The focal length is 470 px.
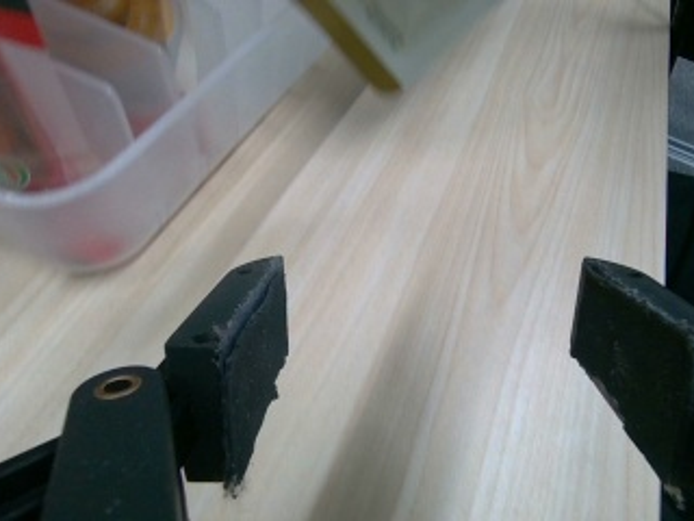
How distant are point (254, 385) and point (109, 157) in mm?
102

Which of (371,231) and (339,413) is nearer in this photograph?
(339,413)

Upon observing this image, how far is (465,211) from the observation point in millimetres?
205

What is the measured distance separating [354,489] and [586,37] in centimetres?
30.4

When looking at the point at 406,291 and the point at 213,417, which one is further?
the point at 406,291

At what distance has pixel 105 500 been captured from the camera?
50 mm

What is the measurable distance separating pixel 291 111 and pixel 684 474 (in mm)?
209

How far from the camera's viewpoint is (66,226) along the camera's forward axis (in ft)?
0.462

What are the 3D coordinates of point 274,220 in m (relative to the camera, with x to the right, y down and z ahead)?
(-0.029, -0.016, 0.195)

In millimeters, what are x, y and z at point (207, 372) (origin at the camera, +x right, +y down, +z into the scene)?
(-20, 16, 69)

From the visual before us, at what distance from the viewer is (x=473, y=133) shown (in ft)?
0.766

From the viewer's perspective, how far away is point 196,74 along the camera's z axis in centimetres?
17.3

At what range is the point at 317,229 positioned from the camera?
19.4 cm

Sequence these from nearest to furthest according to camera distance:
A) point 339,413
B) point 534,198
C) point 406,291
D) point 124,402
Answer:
point 124,402 < point 339,413 < point 406,291 < point 534,198

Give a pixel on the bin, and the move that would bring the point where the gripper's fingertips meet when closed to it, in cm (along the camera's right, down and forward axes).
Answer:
(70, 205), offset (-9.4, -2.2, 2.1)

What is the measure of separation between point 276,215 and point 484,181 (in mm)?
97

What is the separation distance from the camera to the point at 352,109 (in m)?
0.235

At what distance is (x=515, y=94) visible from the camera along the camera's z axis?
0.254m
